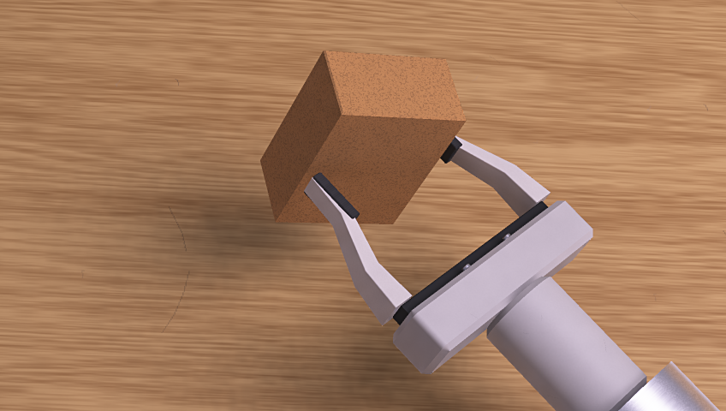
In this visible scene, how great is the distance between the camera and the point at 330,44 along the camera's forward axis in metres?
1.04

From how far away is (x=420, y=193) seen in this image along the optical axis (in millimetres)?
990

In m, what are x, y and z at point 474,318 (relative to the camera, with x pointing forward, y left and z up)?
(0.809, -0.053, -0.054)

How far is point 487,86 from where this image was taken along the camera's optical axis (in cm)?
103.6

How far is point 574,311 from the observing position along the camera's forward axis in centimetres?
82.7

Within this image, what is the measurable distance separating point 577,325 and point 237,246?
226mm

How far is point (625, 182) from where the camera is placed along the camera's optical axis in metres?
1.00

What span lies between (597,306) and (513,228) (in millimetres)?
116

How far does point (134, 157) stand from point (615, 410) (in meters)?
0.33

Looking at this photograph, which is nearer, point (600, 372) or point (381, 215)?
point (600, 372)

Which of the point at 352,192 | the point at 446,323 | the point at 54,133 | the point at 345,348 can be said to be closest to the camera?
the point at 446,323

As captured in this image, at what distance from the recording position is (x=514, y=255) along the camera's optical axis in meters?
0.84

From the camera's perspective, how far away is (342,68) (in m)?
0.82

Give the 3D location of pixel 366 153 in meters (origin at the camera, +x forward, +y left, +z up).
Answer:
(0.841, -0.002, 0.026)

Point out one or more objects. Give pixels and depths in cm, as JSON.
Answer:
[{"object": "box", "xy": [362, 134], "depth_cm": 82.6}]

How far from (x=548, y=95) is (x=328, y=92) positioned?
251mm

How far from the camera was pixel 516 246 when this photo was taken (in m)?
0.85
